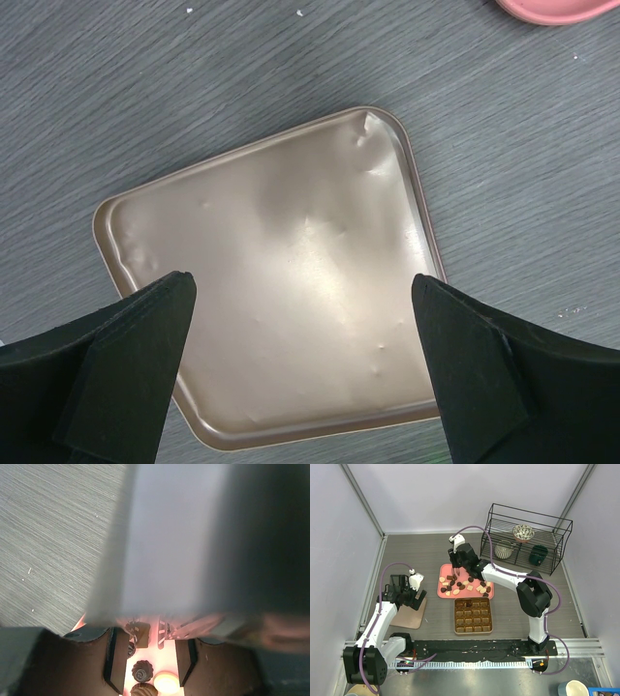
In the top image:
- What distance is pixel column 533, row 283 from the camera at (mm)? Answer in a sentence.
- Along the camera's viewing axis, pixel column 533, row 283 is 204 mm out.
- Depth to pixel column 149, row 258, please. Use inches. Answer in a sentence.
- The distance from the camera to pixel column 149, row 258 is 9.1 in.
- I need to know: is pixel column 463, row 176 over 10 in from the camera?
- no
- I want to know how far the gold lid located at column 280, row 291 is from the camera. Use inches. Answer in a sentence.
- The range from the camera to the gold lid located at column 280, row 291 is 8.9 in.
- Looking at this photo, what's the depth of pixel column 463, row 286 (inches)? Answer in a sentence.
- From where the picture was taken, pixel column 463, row 286 is about 8.3 in away.
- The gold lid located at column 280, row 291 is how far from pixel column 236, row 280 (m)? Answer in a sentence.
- Pixel column 236, row 280 and the gold lid located at column 280, row 291 sit about 0.028 m from each other.
